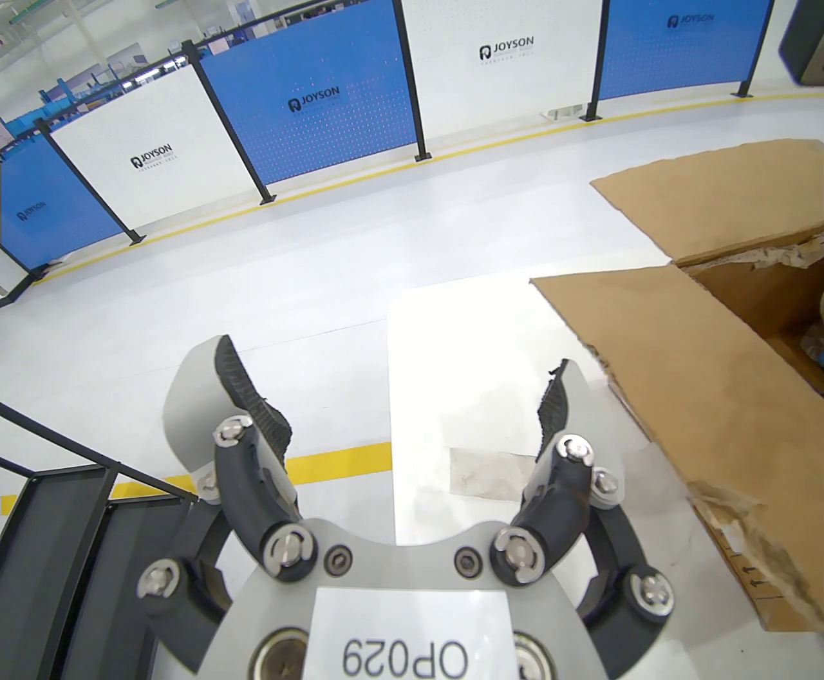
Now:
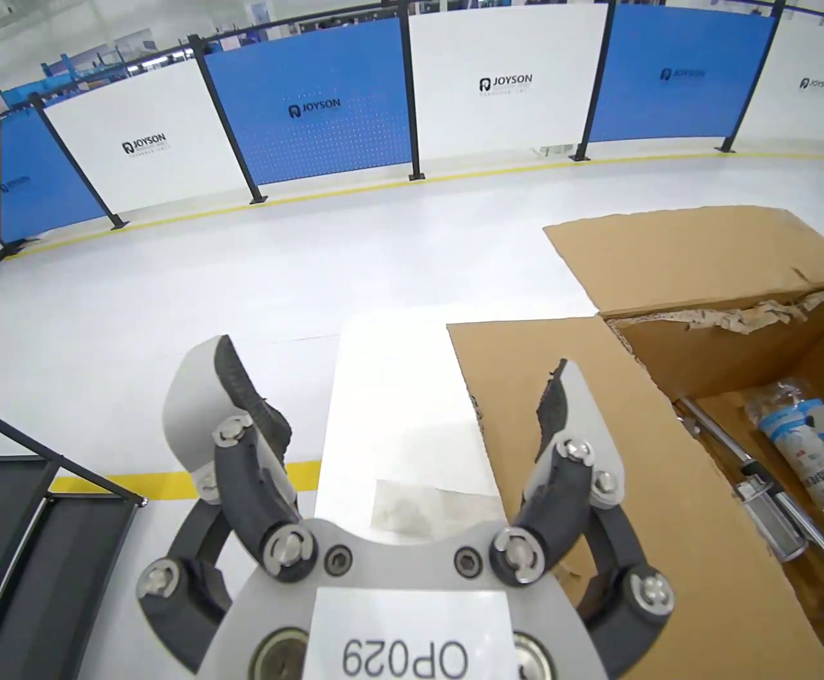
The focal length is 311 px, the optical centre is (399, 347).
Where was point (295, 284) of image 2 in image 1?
[316, 279]
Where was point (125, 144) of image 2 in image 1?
[133, 159]
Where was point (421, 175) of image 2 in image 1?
[427, 154]
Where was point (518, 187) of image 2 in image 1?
[529, 155]
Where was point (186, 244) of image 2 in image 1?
[204, 251]
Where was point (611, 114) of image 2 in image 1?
[619, 69]
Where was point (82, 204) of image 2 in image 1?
[99, 223]
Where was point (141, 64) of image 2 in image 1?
[135, 79]
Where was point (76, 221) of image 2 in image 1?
[95, 240]
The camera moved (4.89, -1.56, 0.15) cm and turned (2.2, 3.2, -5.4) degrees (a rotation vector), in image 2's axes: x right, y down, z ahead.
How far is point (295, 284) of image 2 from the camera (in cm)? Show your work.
Same point in image 1: (316, 279)
Lens distortion: small
With the camera's turn undone = (316, 279) rotated by (-2.2, -3.2, 5.4) degrees = (304, 282)
Parallax in x = 304 - 295 = 9 px, too small to triangulate
Depth by eye ≈ 172.6 cm
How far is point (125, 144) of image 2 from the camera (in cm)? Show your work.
Same point in image 1: (133, 159)
Lens distortion: too large to triangulate
Depth by eye ≈ 230.9 cm
